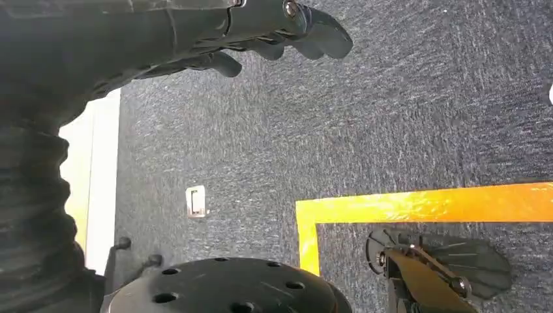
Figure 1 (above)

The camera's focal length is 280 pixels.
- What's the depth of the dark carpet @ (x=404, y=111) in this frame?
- 25.0 cm.
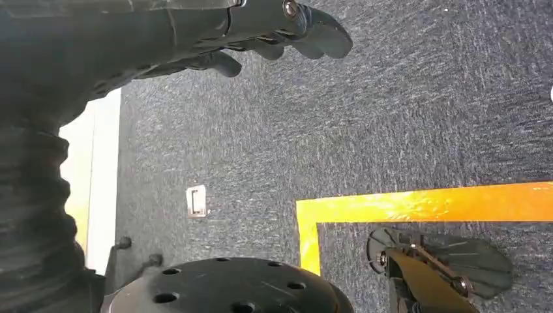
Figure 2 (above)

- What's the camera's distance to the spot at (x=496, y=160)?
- I'd say 19.8 cm.
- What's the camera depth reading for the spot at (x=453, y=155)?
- The camera is 21.7 cm from the spot at (x=453, y=155).
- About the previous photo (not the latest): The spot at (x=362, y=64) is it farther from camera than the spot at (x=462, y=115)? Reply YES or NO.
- YES
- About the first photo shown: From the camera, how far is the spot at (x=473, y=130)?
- Roughly 21.2 cm.
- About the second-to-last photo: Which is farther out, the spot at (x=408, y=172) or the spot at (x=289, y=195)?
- The spot at (x=289, y=195) lies farther out.
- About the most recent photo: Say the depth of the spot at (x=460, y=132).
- Looks like 21.5 cm.
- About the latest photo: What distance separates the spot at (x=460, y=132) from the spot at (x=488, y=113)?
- They're about 2.2 cm apart.
